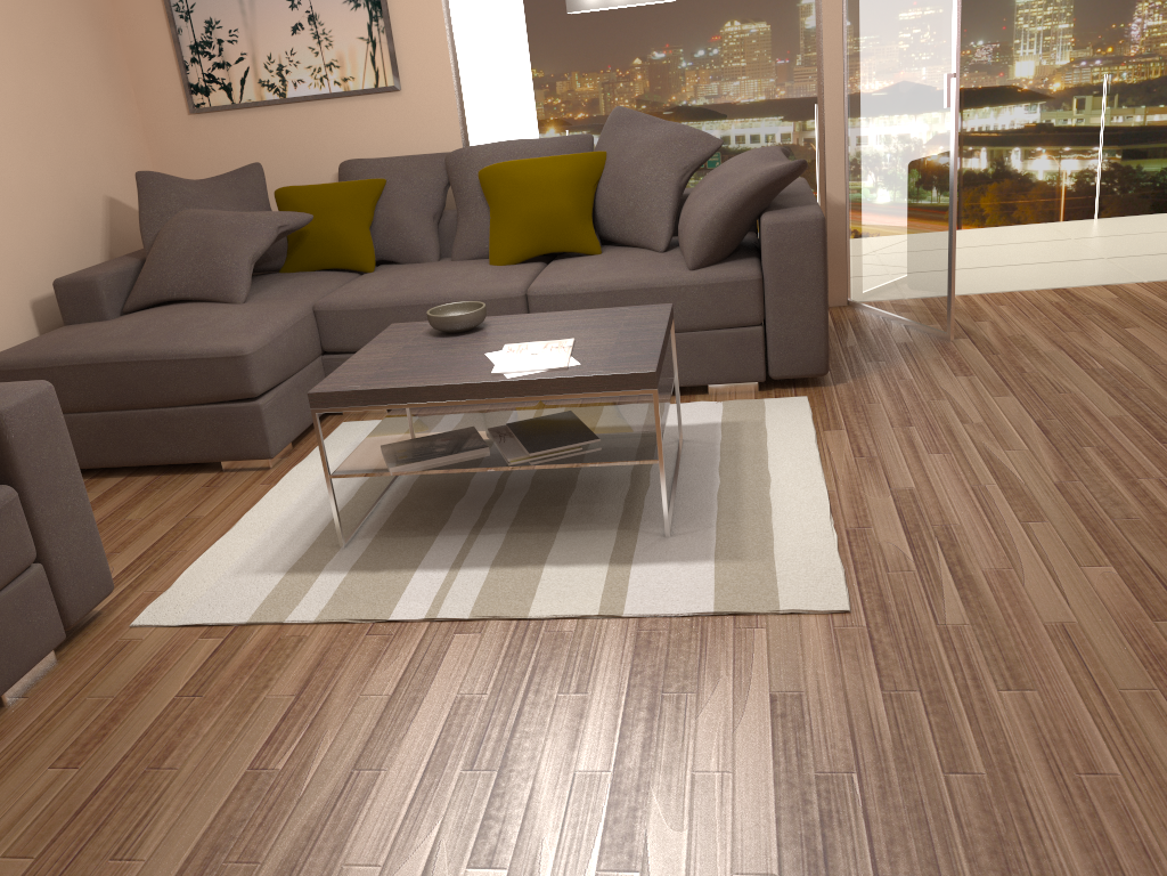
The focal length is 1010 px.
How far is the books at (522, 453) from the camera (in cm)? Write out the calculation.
Edge pixels: (489, 430), (581, 451)
Real size ≈ 32.0 cm
Size in the image = √((581 − 489)² + (451 − 430)²) = 94 px
Distance from the camera = focal length × real size / size in the image = 1010 × 32.0 / 94 = 343.8 cm
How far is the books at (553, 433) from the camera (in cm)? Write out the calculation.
Edge pixels: (507, 425), (599, 446)
Real size ≈ 32.0 cm
Size in the image = √((599 − 507)² + (446 − 425)²) = 94 px
Distance from the camera = focal length × real size / size in the image = 1010 × 32.0 / 94 = 343.8 cm
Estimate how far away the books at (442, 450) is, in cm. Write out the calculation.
Edge pixels: (384, 461), (485, 441)
Real size ≈ 34.7 cm
Size in the image = √((485 − 384)² + (461 − 441)²) = 103 px
Distance from the camera = focal length × real size / size in the image = 1010 × 34.7 / 103 = 340.3 cm
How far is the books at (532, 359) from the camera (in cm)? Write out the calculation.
Edge pixels: (485, 355), (573, 344)
Real size ≈ 28.9 cm
Size in the image = √((573 − 485)² + (355 − 344)²) = 89 px
Distance from the camera = focal length × real size / size in the image = 1010 × 28.9 / 89 = 328.0 cm
